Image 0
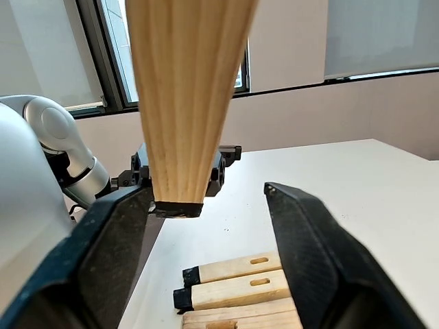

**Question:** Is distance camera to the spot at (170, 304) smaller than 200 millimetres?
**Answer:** Nope

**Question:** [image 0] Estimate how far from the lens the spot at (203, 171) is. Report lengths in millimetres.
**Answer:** 106

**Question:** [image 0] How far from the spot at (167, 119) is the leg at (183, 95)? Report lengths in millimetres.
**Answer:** 12

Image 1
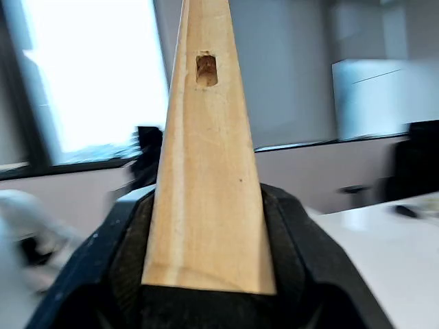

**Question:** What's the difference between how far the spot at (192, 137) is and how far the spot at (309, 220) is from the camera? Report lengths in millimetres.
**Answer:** 22

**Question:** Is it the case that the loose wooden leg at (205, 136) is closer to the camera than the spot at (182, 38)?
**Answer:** Yep

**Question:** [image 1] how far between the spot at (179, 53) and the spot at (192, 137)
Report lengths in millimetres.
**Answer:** 48

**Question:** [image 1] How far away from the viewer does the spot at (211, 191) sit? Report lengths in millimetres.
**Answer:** 77

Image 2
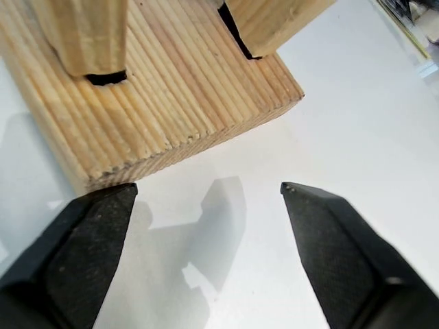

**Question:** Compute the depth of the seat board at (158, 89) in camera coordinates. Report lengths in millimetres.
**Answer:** 94

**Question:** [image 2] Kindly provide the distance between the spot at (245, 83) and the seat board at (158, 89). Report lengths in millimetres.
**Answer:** 52

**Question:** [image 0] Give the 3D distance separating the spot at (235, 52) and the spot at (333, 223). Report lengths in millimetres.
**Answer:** 60

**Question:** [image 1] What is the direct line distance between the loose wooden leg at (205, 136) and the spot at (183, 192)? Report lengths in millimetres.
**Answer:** 25

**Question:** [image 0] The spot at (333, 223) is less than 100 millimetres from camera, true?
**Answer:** Yep

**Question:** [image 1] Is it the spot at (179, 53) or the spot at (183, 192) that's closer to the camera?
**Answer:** spot at (183, 192)

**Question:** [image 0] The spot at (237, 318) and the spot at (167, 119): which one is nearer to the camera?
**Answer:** spot at (167, 119)

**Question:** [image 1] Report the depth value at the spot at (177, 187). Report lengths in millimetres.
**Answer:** 77

